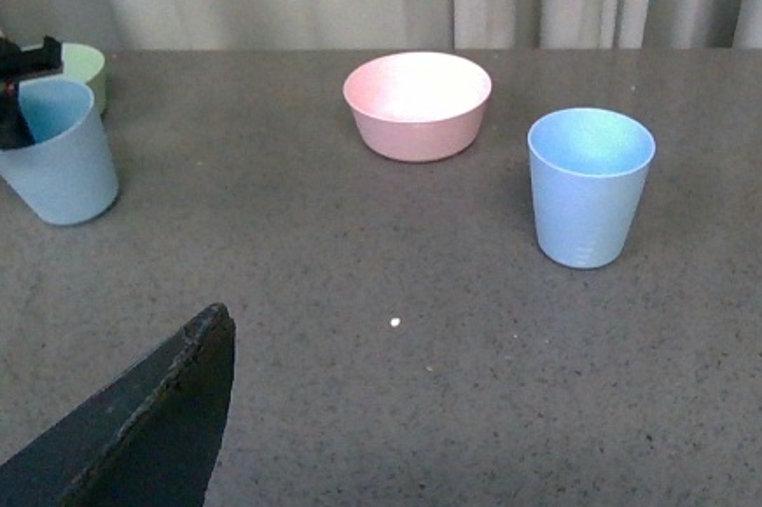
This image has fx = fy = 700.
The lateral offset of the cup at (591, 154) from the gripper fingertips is 7.9 cm right.
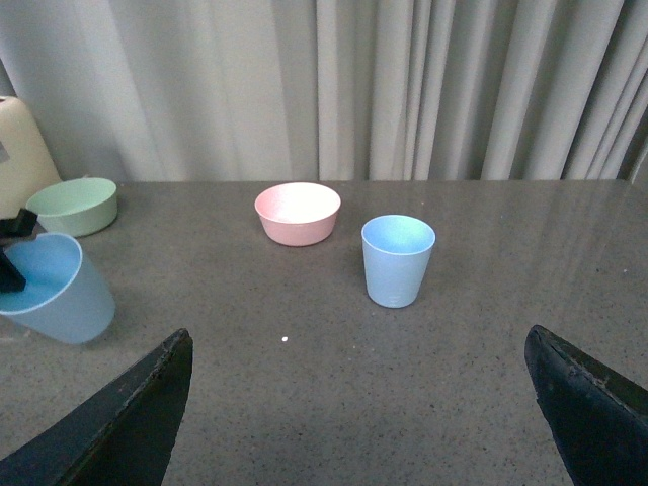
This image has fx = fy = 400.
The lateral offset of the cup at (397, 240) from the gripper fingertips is 7.6 cm right.
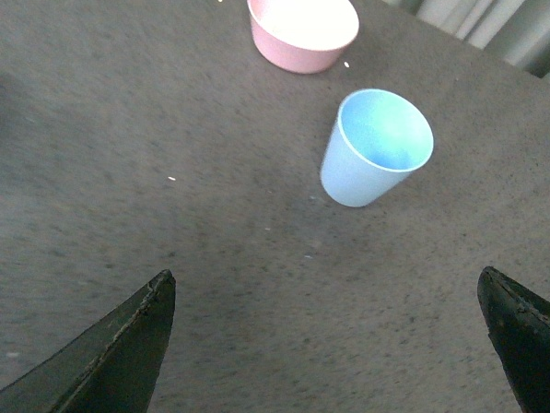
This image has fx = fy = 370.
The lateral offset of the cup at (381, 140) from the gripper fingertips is 6.7 cm right.
